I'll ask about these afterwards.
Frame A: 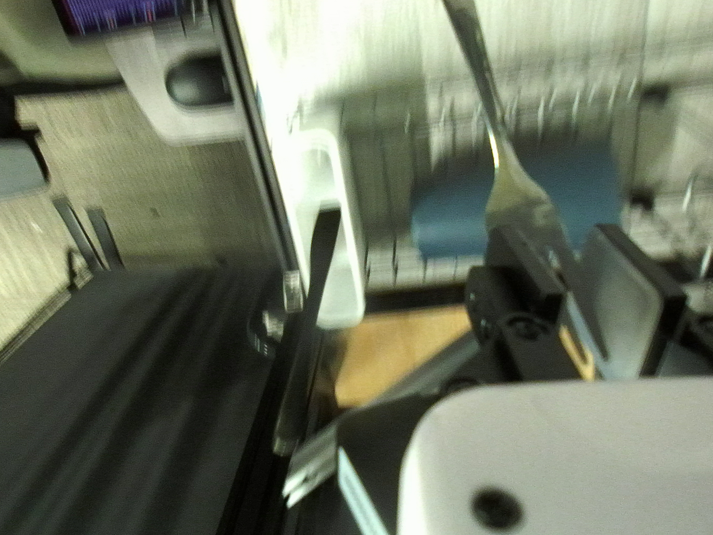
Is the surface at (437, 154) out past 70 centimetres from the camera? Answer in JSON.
{"estimate": false}
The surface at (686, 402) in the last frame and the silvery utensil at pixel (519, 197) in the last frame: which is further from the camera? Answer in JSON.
{"estimate": "silvery utensil at pixel (519, 197) in the last frame"}
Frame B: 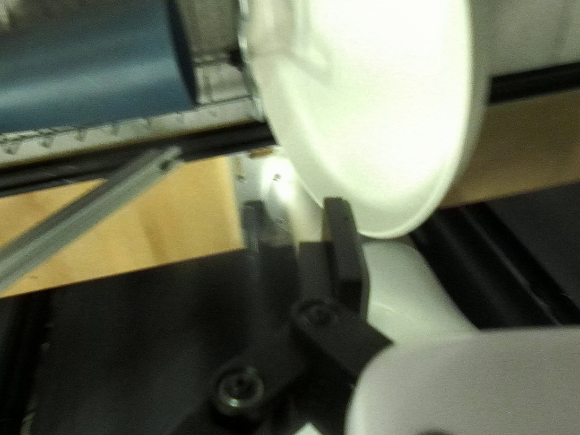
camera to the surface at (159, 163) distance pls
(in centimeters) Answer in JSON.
{"estimate_cm": 39.9}
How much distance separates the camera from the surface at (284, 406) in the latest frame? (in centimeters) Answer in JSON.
{"estimate_cm": 10.2}
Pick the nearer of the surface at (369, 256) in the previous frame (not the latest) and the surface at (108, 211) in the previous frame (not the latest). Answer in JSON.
{"estimate": "surface at (369, 256) in the previous frame (not the latest)"}
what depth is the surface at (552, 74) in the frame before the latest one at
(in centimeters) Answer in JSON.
{"estimate_cm": 44.0}
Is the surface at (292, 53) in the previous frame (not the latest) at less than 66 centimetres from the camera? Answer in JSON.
{"estimate": true}
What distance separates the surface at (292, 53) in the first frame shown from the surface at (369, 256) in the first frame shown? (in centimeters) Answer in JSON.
{"estimate_cm": 20.6}
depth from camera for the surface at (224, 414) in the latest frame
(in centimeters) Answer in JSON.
{"estimate_cm": 9.5}
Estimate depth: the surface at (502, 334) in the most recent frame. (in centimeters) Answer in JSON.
{"estimate_cm": 8.4}
